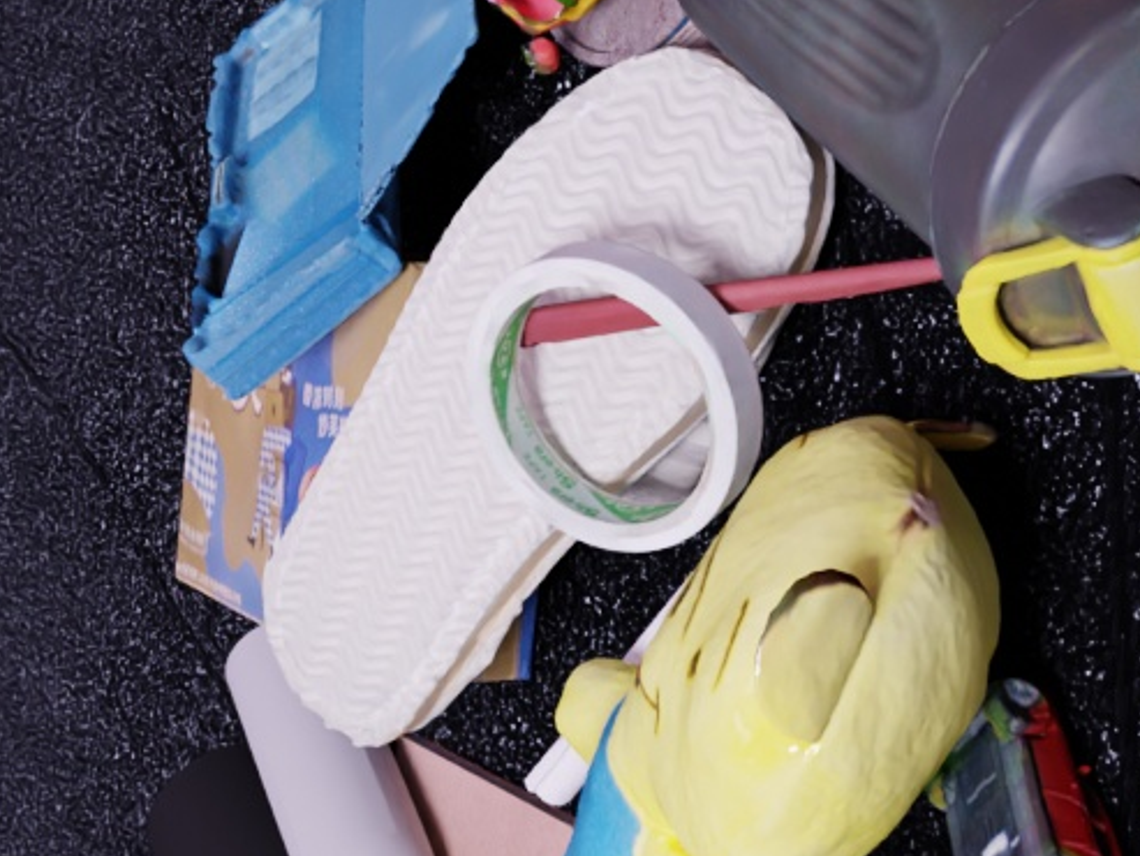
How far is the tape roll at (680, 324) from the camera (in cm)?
62.3
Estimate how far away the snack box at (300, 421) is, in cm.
84.6
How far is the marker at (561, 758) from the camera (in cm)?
71.2
